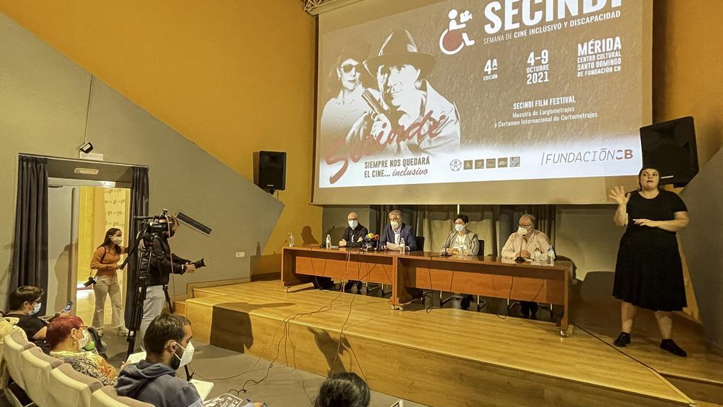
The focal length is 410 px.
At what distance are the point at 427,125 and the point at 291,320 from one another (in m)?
3.22

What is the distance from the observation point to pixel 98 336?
3362mm

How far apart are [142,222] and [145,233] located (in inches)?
36.4

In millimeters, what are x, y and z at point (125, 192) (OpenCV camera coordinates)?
(-3435, -161, 6125)

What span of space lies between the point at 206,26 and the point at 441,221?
14.4 feet

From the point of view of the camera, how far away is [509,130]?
5031mm

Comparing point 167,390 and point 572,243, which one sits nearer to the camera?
point 167,390

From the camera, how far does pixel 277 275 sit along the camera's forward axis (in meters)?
6.73

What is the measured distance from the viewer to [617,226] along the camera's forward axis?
483cm

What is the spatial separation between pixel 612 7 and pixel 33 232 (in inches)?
250

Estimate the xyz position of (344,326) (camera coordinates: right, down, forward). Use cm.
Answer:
(-15, 110, 364)

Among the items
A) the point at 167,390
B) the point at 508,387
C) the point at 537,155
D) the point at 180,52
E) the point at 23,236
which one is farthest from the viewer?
the point at 180,52

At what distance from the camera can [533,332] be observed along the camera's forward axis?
3.60 meters

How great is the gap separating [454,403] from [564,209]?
3.20 metres

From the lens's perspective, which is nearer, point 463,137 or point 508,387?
point 508,387

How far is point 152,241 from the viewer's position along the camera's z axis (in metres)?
3.81

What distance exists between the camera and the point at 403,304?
452cm

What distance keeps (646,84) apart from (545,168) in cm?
127

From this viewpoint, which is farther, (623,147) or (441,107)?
(441,107)

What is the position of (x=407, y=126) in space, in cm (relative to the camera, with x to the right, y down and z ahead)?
(65, -108, 584)

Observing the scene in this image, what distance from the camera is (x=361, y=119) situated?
6343mm

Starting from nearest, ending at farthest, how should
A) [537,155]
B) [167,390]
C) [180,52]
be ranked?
[167,390]
[537,155]
[180,52]

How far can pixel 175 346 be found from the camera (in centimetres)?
188
